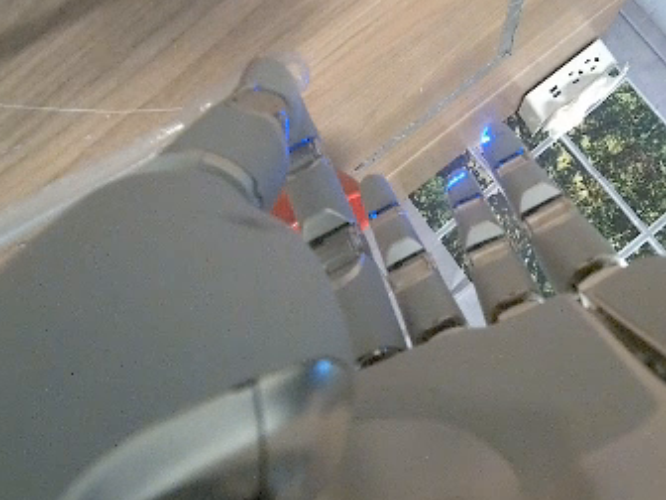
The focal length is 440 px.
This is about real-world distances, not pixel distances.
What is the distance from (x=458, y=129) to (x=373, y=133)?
8.13 inches

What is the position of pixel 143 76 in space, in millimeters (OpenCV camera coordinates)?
(-75, -66, 203)

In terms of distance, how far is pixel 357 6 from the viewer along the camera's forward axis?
23.3cm

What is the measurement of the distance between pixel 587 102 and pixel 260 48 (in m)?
0.538

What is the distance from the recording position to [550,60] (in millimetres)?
532

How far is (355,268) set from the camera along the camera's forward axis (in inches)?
4.99

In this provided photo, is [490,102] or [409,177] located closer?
[490,102]

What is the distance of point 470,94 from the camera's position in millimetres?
456

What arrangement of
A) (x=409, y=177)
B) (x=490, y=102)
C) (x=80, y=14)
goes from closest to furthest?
1. (x=80, y=14)
2. (x=490, y=102)
3. (x=409, y=177)

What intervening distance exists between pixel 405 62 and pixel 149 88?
17.6 centimetres

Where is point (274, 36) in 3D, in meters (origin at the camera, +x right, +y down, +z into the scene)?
(-0.026, -0.094, 0.221)

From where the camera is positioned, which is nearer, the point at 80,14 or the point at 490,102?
the point at 80,14

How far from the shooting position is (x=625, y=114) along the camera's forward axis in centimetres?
60.8

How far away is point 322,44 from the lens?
245 millimetres

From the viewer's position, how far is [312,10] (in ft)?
0.718

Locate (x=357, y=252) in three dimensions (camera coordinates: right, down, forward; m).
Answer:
(0.008, 0.001, 0.129)

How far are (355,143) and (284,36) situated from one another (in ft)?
0.580

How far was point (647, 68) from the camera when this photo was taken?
575mm

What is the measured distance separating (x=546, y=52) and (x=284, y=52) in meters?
0.404

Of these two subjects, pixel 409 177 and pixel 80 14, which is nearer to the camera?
pixel 80 14

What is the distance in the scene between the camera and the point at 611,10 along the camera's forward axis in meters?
0.498

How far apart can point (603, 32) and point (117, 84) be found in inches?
25.27

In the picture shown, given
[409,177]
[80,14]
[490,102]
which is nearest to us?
[80,14]
